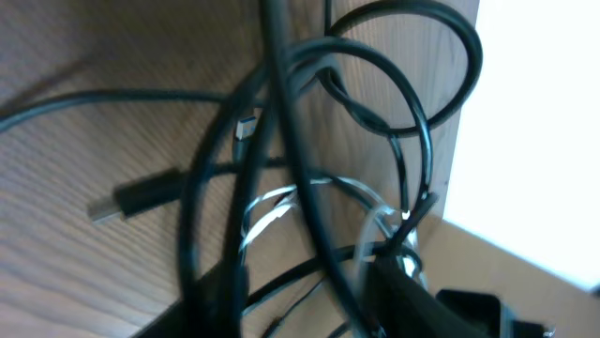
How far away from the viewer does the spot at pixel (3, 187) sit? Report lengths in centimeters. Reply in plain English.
The distance between the lens and the spot at pixel (3, 187) is 12 cm.
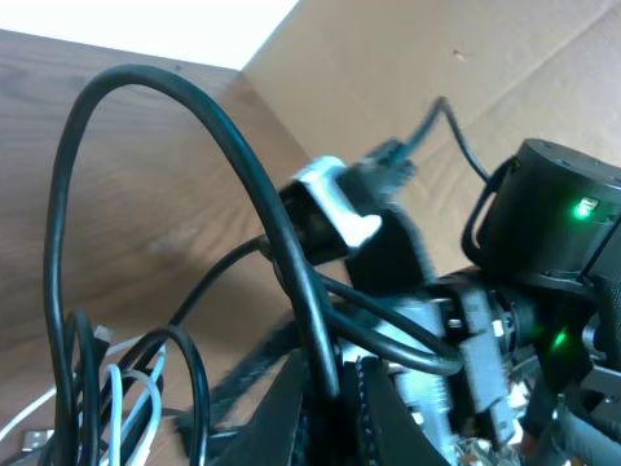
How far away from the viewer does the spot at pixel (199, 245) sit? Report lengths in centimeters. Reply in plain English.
The distance between the lens and the spot at pixel (199, 245) is 52 cm.
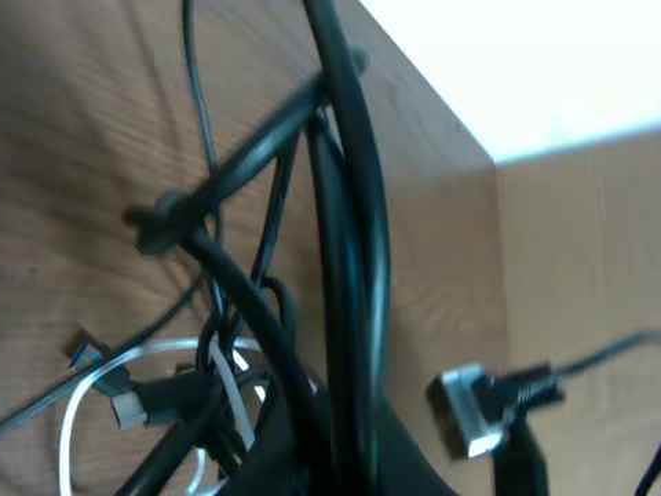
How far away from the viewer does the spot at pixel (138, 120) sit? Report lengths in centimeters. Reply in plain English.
The distance between the lens and the spot at pixel (138, 120) is 25 cm.
